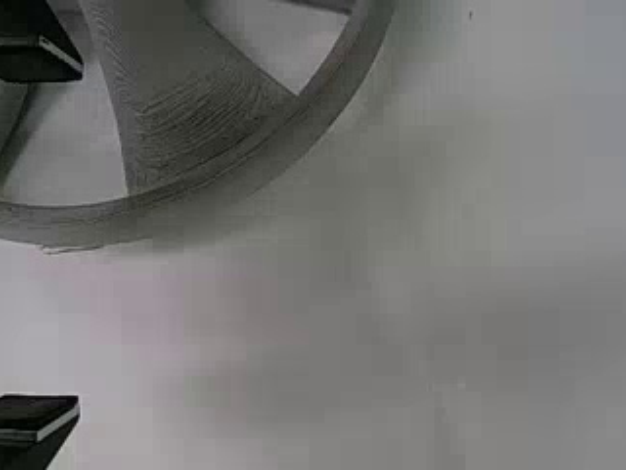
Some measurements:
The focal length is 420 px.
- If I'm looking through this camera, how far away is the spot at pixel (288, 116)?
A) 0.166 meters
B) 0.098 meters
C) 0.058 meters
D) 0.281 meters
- A)
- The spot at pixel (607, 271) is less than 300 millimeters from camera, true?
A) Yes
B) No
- A)
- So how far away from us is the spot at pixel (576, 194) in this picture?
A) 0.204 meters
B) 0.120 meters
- A)
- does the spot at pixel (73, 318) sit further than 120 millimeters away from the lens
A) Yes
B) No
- A)
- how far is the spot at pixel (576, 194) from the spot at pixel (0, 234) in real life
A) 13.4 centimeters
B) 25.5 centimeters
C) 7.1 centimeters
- B)
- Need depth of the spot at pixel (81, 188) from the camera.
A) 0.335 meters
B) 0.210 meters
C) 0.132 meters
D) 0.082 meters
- B)
